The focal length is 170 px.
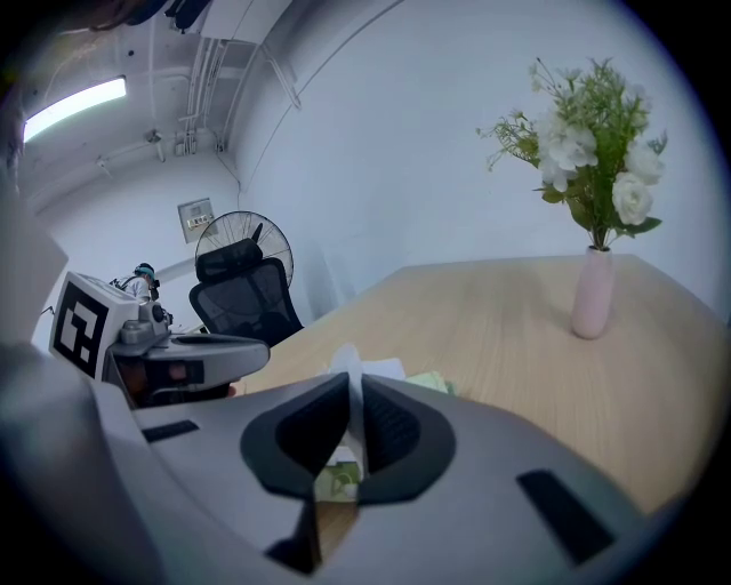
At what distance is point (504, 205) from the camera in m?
0.46

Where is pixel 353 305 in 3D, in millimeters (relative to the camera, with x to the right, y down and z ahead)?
(-22, 44, 543)

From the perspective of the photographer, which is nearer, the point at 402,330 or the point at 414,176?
the point at 402,330

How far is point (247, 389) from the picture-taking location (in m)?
0.27

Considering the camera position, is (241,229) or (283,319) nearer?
(283,319)

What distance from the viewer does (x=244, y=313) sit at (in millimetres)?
783

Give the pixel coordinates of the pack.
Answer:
(335,481)

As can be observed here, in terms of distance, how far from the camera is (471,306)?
32.7 cm

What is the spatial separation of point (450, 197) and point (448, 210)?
5.4 centimetres

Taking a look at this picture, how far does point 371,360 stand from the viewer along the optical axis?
0.911ft

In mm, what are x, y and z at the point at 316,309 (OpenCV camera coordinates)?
(-434, 172, 1689)

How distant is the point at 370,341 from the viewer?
1.092 feet

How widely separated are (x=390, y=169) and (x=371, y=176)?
107 mm

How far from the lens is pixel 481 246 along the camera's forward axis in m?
0.57

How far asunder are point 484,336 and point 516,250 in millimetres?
493

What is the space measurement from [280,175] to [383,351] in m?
1.62

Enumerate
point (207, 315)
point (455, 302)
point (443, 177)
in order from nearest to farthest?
point (455, 302) < point (443, 177) < point (207, 315)

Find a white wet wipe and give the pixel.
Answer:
(346, 369)

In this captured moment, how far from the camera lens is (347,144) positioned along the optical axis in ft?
2.44
